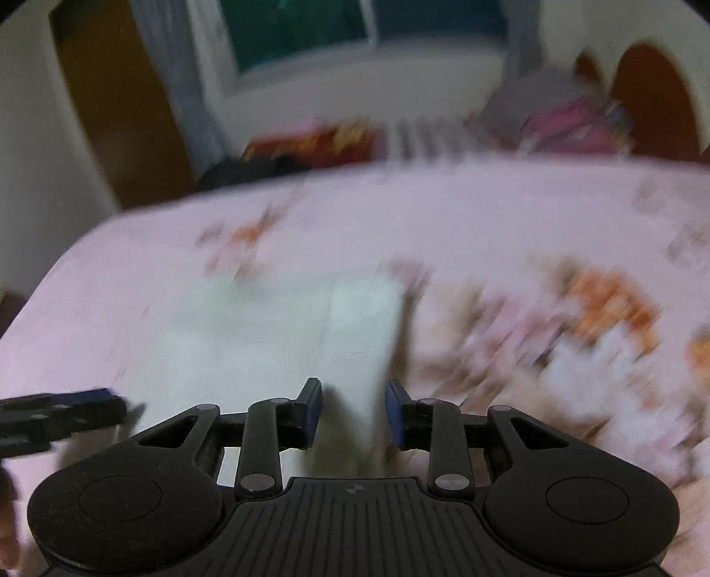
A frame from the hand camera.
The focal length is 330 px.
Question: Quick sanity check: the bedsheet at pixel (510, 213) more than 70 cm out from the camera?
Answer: No.

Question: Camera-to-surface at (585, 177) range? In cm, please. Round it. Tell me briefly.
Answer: Looks like 35 cm.

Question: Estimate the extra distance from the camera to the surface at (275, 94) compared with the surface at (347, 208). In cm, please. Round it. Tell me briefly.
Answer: About 115 cm further away.

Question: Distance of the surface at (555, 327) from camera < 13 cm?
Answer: No.

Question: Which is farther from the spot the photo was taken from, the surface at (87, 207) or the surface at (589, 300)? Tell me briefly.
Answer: The surface at (87, 207) is further.

